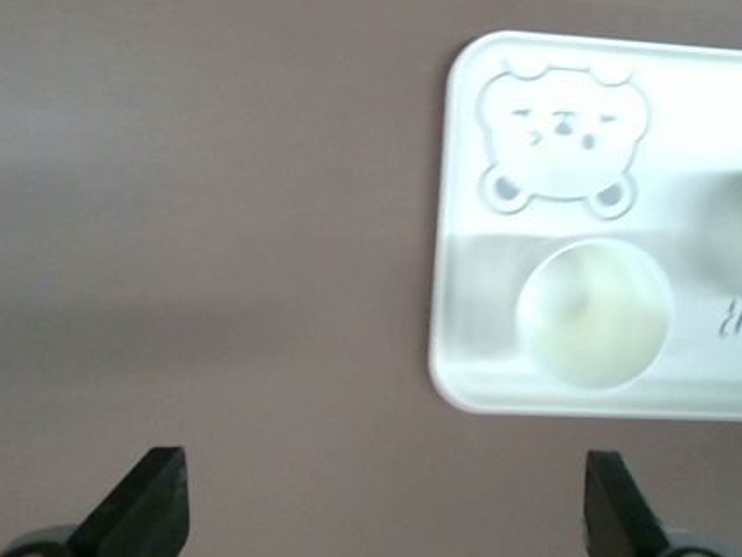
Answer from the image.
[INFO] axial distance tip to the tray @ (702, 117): 9.8 inches
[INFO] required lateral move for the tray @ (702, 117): Right
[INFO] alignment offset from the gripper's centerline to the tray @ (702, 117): Right: 6.9 inches, up: 4.3 inches
